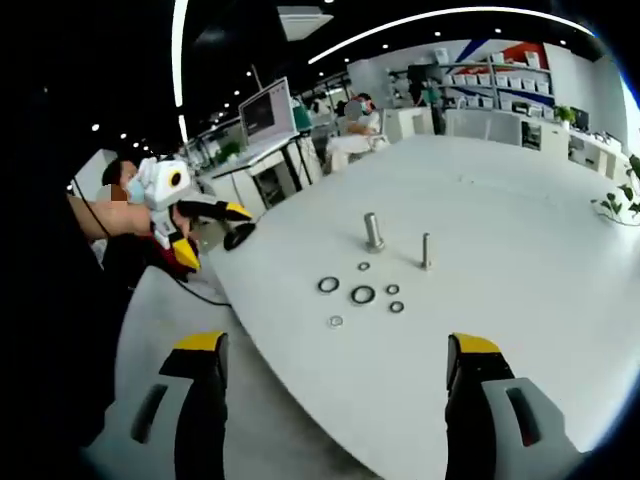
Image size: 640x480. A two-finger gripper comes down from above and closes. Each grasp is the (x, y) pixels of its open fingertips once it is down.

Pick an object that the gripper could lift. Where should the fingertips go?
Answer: [[358, 235], [386, 227]]

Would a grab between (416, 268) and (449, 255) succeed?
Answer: No

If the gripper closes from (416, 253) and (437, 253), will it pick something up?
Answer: Yes

